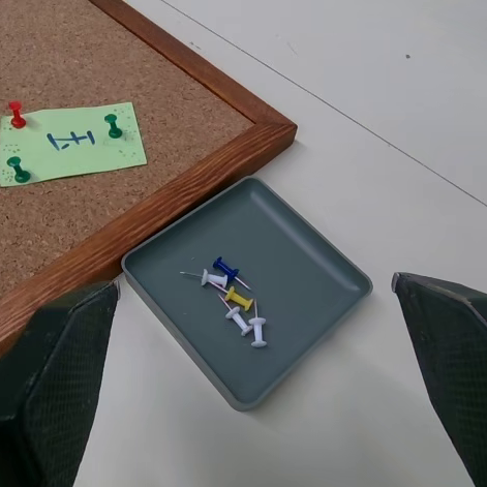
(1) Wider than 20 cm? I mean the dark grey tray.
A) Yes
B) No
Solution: B
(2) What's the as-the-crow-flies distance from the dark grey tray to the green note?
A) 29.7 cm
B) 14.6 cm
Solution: B
